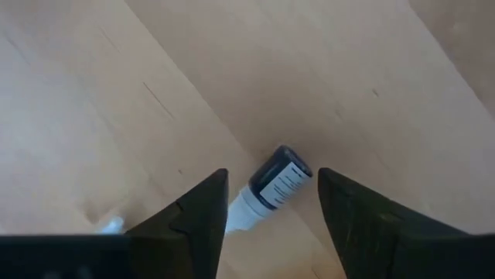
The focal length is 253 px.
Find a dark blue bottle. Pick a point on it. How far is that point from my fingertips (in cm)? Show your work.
Where the fingertips would meet: pixel (271, 182), depth ~ 10.9 cm
Dark blue bottle: pixel (280, 180), depth ~ 10.3 cm
Forward = object depth - fingertip depth = 10.3 - 10.9 = -0.6 cm
Right of the fingertips ~ 0.3 cm
Down from the fingertips ~ -0.2 cm
Total distance = sqrt(forward**2 + right**2 + down**2) = sqrt((-0.6)**2 + 0.3**2 + (-0.2)**2) = 0.7 cm
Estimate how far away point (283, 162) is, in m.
0.10
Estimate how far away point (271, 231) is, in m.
0.13
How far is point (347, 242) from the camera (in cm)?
7.6
